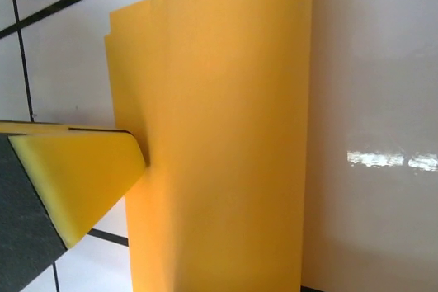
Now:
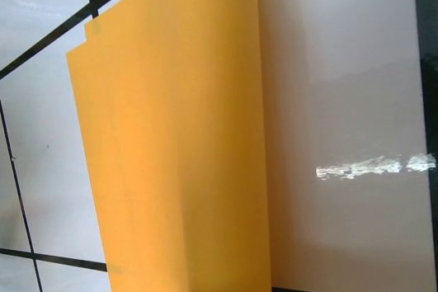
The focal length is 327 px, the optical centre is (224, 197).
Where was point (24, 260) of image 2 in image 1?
hidden
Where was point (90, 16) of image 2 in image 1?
out of view
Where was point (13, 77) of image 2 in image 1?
[41, 28]
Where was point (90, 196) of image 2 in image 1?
hidden
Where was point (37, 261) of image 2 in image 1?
hidden
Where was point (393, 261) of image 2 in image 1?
out of view
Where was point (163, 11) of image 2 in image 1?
out of view
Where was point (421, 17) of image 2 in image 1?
out of view
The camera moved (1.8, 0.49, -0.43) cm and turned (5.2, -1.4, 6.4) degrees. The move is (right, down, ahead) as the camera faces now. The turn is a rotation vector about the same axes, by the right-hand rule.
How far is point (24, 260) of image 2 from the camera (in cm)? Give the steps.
Same point in image 1: hidden, so can't triangulate
Depth by eye ~ 19.7 cm
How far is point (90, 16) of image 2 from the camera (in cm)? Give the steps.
Same point in image 1: out of view, so can't triangulate
Depth by eye ~ 11.8 cm
